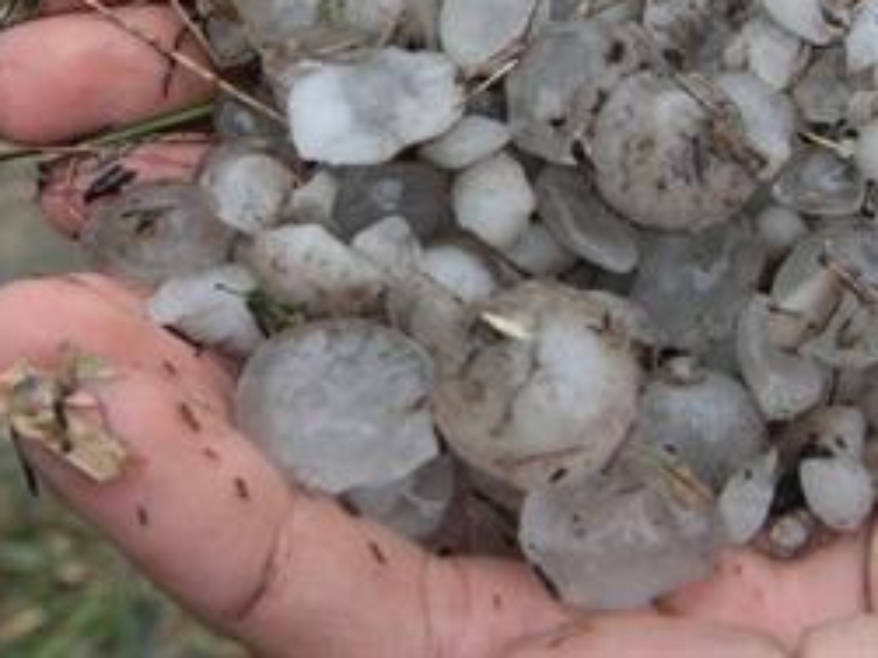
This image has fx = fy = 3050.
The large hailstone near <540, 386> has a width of 0.027 m.
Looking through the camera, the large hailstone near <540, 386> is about 0.379 m away.
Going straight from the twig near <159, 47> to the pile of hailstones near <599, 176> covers 0.070 m.
